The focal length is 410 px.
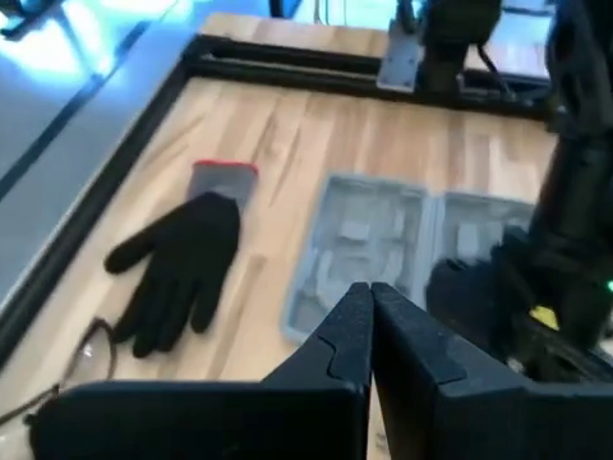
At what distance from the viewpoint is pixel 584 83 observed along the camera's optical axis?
0.613 ft

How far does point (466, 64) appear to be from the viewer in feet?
1.92

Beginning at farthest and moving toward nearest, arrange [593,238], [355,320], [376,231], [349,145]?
1. [349,145]
2. [376,231]
3. [593,238]
4. [355,320]

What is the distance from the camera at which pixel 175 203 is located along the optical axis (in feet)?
1.60

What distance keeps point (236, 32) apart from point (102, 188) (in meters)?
0.36

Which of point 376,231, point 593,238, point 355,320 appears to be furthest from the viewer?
point 376,231

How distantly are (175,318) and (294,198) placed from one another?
0.612ft

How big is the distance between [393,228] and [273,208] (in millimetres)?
138

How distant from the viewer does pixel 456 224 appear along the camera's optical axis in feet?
1.44

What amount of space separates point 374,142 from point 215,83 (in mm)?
260

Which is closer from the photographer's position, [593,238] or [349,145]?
[593,238]

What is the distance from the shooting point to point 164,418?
0.118 feet

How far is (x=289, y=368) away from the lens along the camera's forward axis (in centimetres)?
6.2

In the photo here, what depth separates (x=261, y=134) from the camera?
55.0 centimetres

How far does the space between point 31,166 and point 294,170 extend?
167.9cm

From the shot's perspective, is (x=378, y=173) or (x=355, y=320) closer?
(x=355, y=320)

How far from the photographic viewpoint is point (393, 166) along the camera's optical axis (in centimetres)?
50.6

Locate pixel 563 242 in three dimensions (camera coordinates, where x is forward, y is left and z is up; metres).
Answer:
(0.213, -0.138, -0.006)

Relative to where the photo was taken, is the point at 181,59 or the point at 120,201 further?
the point at 181,59

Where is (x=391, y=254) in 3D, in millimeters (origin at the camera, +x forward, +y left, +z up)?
(416, -87, -25)

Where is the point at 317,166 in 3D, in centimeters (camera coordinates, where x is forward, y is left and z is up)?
(51.3, -1.4, 7.8)

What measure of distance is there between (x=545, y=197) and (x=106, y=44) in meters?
2.60

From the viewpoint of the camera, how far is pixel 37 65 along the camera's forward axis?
219.0cm
